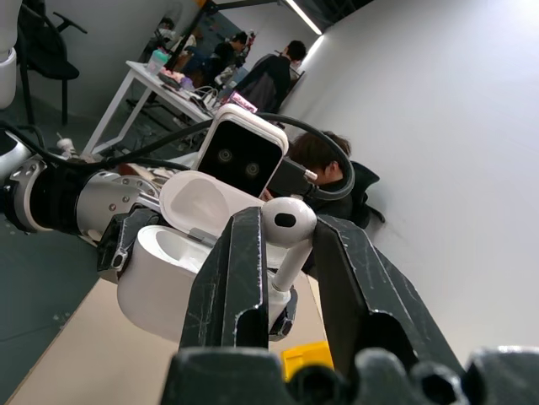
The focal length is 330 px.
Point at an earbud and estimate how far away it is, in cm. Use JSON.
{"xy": [289, 219], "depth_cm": 9.9}
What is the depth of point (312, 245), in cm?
10.2
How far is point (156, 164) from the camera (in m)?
0.26
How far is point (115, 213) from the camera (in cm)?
24.9
